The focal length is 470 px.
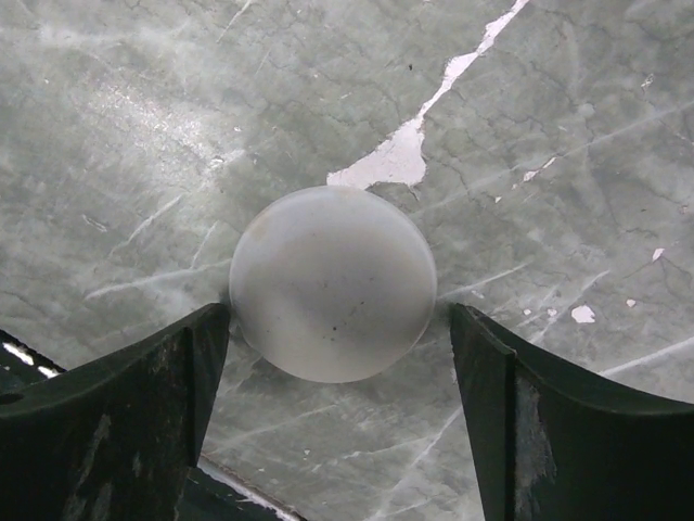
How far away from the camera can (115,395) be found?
3.28 inches

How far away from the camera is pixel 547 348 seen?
156 millimetres

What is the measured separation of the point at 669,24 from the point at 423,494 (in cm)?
17.5

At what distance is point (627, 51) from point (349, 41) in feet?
0.239

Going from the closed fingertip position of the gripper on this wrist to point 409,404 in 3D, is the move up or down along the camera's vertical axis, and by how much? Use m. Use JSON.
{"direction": "down", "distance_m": 0.033}

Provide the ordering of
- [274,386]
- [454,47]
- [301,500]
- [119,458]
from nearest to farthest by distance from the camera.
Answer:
[119,458]
[454,47]
[274,386]
[301,500]

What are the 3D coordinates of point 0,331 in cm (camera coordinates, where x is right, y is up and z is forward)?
(-11.6, -2.4, 15.9)

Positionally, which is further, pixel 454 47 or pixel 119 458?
pixel 454 47

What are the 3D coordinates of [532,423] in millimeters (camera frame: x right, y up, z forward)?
(32, -28, 80)

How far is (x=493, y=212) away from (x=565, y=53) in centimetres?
4.6

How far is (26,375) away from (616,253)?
200mm

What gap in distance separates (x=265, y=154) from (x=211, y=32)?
0.110 ft

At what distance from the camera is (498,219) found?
139 mm

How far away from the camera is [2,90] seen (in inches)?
5.04

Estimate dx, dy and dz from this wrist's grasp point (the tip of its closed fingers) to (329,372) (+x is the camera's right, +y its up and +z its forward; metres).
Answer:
(-0.003, -0.019, 0.005)

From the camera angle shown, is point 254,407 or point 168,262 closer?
point 168,262

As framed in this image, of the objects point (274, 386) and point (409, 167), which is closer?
point (409, 167)

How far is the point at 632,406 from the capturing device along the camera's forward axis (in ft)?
0.218

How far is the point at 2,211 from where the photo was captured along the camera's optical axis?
14.2 centimetres

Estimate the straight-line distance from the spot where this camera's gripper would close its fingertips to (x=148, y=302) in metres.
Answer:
0.062

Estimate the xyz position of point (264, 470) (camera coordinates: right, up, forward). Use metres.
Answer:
(-0.032, -0.080, 0.181)

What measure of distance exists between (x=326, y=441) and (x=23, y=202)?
12.7 centimetres

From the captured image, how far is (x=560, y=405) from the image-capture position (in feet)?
0.229

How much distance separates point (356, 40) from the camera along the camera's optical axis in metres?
0.121

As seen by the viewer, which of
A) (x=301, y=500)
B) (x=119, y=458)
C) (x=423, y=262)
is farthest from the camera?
(x=301, y=500)

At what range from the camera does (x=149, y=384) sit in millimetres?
96

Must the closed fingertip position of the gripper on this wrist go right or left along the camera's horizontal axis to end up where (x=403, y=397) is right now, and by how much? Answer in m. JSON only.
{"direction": "right", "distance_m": 0.022}
